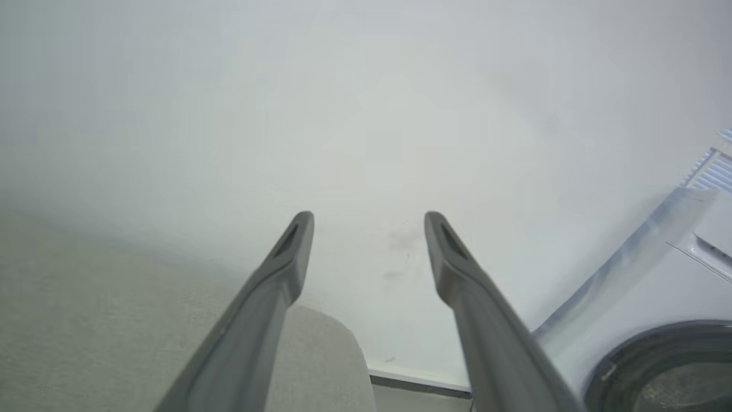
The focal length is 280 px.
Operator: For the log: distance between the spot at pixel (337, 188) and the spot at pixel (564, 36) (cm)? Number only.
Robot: 41.8
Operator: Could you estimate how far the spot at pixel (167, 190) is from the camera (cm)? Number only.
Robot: 47.0
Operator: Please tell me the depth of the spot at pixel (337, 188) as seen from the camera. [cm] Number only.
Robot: 50.9
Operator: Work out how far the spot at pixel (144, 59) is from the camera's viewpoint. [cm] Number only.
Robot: 39.4
